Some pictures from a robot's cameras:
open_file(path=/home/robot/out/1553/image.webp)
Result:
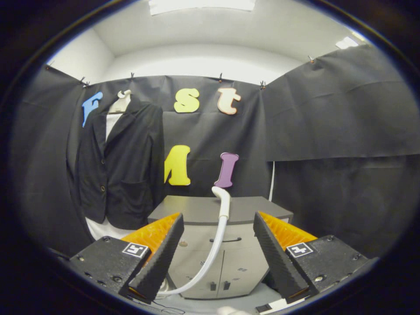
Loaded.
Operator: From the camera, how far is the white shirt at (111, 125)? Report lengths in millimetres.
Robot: Approximately 499 millimetres.
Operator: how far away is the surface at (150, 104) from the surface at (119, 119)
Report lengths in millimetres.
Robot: Best guess: 180 millimetres.
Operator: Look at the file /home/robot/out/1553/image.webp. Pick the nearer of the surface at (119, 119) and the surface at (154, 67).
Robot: Pretty sure it's the surface at (119, 119).
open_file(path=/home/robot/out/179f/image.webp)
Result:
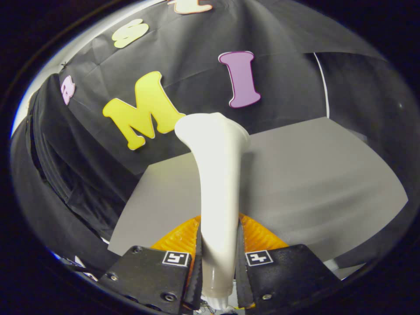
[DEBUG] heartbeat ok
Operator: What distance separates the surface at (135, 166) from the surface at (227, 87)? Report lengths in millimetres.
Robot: About 648 millimetres, straight-line.
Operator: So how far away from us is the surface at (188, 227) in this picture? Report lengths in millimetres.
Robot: The depth is 106 millimetres.
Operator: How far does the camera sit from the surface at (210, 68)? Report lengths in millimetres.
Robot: It's roughly 407 millimetres from the lens.
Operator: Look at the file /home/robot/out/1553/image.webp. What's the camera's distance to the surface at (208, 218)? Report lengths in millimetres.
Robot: That's 447 millimetres.
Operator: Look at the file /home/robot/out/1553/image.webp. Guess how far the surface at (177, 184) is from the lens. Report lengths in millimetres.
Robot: Somewhere near 932 millimetres.
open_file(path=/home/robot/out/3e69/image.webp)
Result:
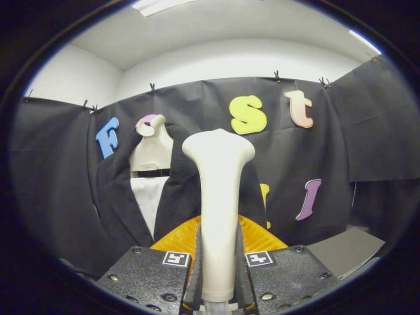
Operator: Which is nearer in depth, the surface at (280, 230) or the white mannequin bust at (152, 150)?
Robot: The white mannequin bust at (152, 150) is in front.
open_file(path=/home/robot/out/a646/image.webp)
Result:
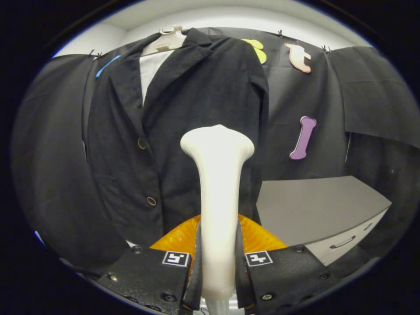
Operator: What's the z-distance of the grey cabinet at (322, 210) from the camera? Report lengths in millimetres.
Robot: It's about 233 millimetres away.
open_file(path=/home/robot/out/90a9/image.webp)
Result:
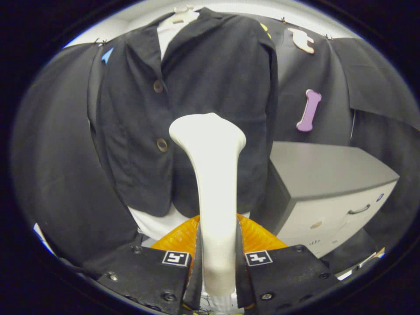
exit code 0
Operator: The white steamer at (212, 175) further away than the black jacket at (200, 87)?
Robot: No
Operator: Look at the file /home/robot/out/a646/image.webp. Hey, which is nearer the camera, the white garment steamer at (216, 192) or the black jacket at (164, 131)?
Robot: The white garment steamer, I think.
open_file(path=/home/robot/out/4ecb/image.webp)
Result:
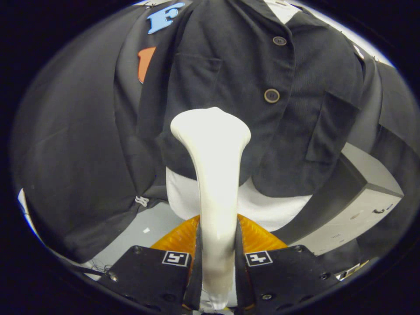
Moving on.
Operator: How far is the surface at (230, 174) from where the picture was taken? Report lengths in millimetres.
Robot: About 121 millimetres.
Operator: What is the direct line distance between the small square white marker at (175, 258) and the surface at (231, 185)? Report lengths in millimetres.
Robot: I'd say 81 millimetres.
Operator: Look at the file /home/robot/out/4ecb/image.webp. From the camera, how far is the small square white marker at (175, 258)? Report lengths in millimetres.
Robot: About 56 millimetres.
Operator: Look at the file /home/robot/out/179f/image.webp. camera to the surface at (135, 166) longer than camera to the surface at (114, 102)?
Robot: Yes
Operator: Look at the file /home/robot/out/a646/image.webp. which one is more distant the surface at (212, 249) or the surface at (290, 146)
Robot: The surface at (290, 146) is the more distant one.
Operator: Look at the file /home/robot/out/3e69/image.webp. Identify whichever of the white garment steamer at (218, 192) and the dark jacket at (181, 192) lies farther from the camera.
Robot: the dark jacket
